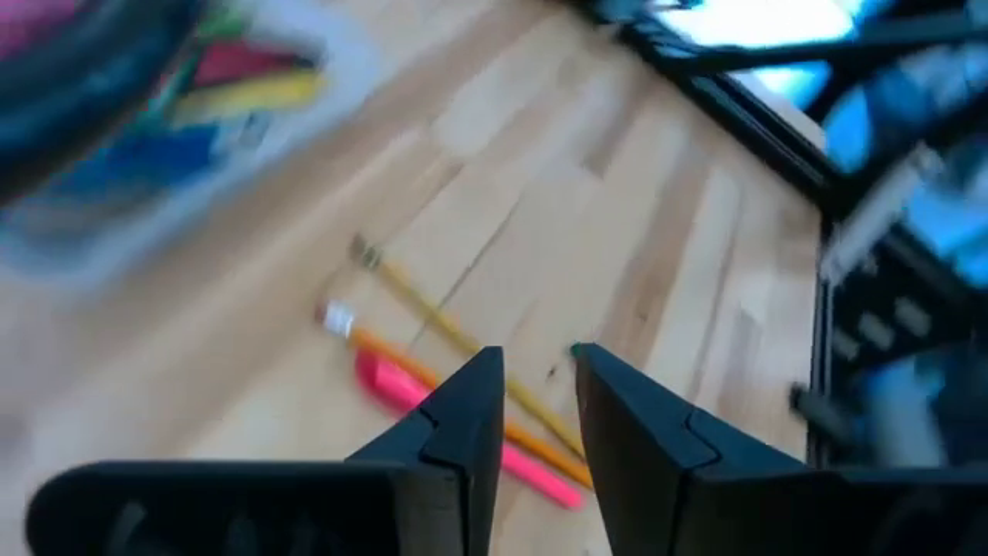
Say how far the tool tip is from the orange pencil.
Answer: approx 17.5 centimeters
